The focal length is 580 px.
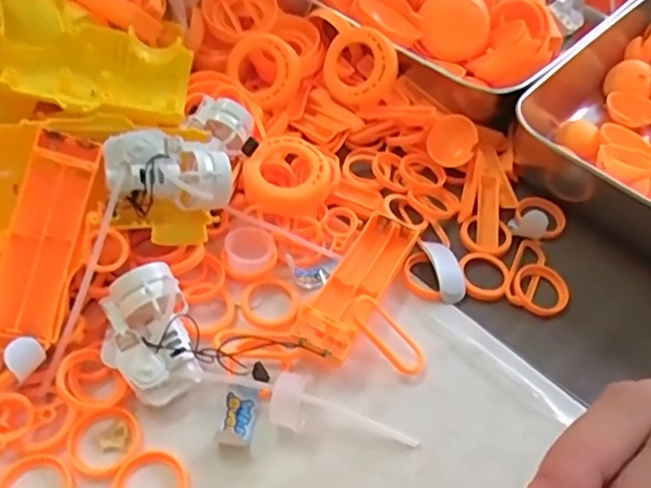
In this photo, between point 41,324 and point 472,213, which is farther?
point 472,213

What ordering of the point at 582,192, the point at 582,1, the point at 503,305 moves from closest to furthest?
the point at 503,305 < the point at 582,192 < the point at 582,1

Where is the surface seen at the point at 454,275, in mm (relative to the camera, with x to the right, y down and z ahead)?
(81, 20, 367)

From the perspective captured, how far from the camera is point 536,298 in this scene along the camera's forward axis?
384 mm

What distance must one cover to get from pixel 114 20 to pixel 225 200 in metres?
0.150

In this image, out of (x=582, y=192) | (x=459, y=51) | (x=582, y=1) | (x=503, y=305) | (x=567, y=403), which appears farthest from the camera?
(x=582, y=1)

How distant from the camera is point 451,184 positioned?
0.429m

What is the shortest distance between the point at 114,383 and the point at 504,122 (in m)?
0.334

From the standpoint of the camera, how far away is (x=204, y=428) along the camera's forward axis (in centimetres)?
30.0

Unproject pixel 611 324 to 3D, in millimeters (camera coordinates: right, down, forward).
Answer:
(180, 51, 368)

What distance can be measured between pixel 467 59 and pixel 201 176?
10.86 inches

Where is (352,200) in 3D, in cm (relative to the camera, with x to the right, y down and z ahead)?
(1.9, -3.0, 40.5)

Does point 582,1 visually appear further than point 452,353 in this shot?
Yes

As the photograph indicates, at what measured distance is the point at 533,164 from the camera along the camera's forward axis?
0.419m

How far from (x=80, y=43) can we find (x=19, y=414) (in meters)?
0.217

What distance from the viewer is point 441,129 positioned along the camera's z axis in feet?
1.405

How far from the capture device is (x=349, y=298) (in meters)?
0.347

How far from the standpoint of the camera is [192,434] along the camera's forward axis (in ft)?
0.979

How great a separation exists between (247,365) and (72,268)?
106 millimetres

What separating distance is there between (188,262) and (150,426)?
0.323 ft

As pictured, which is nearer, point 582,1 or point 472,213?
point 472,213

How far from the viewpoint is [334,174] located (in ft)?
1.306

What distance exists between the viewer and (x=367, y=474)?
29.4cm
